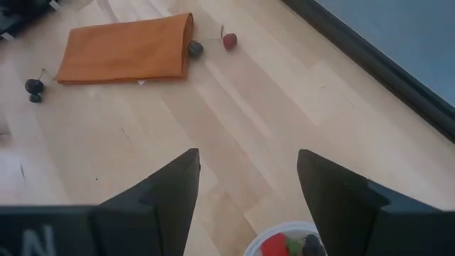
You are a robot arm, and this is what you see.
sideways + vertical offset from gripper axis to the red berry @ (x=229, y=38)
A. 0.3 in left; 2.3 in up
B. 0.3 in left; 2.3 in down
A
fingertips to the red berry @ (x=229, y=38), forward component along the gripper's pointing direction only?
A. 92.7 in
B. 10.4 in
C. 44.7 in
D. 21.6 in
B
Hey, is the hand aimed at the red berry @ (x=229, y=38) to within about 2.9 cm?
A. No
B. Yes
A
